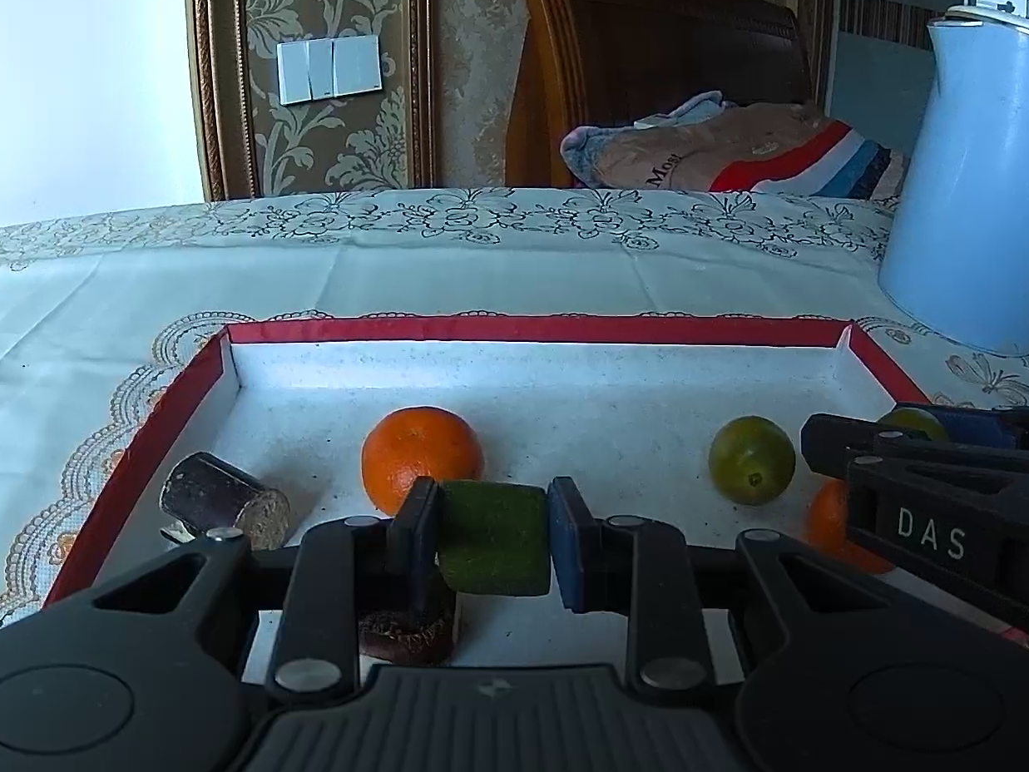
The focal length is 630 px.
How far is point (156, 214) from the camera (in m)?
0.531
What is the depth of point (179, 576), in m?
0.082
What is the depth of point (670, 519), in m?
0.217
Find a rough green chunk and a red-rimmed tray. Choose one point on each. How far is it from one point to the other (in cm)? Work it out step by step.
Rough green chunk: pixel (496, 538), depth ~ 13.1 cm
Red-rimmed tray: pixel (533, 330), depth ~ 28.2 cm
Offset across the image ~ 5.1 cm
Depth offset = 28.2 - 13.1 = 15.1 cm
Straight-line distance = sqrt(offset across the image**2 + depth offset**2) = sqrt(5.1**2 + 15.1**2) = 15.9 cm
